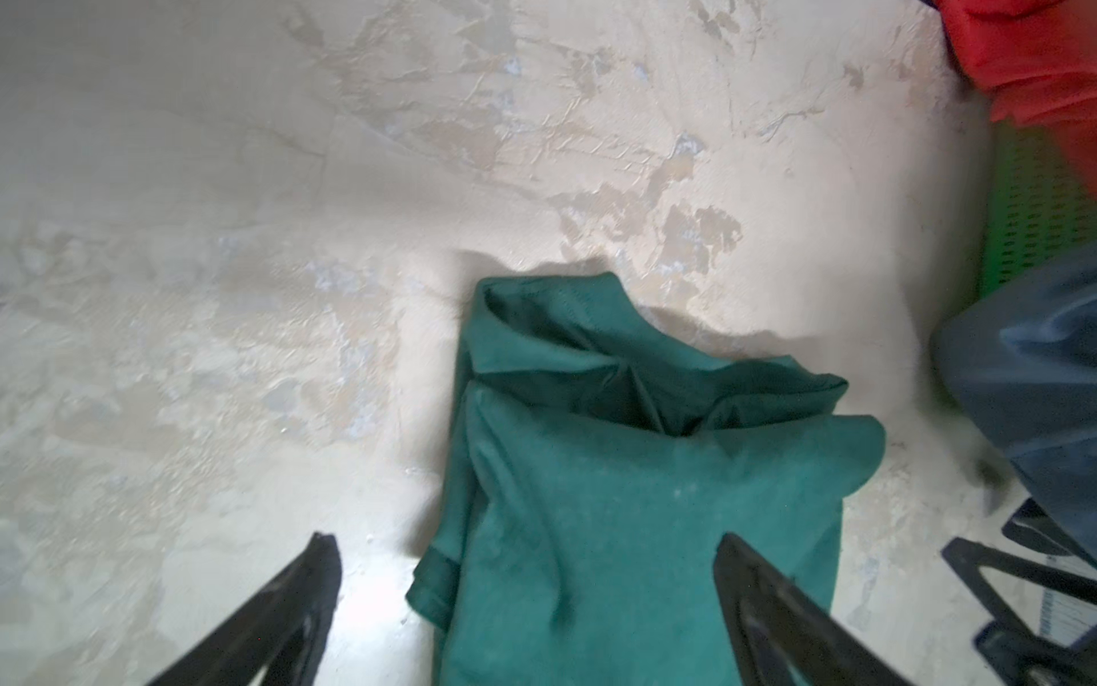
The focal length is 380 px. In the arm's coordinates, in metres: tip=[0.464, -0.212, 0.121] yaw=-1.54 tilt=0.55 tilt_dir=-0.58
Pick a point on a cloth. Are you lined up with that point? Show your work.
Cloth: at (626, 446)
Going straight down, the gripper lands at: (459, 444)
Offset right in the image ≈ 0.067 m
Offset up in the image ≈ 0.002 m
Image right, in the arm's axes = (cos(yaw), sin(yaw)) = (cos(-1.54), sin(-1.54)) = (0.031, -1.000)
Image up, in the arm's axes = (-sin(yaw), cos(yaw)) = (1.000, 0.031)
Move = offset right × image right + offset up × image up = 0.067 × (0.031, -1.000) + 0.002 × (1.000, 0.031) = (0.004, -0.067) m
Goal = tip + move = (0.464, -0.212) + (0.004, -0.067) = (0.468, -0.279) m
Length of the move = √(0.004² + (-0.067)²) = 0.067 m
Lined up (within 0.02 m)? 0.067 ≥ 0.02, so no
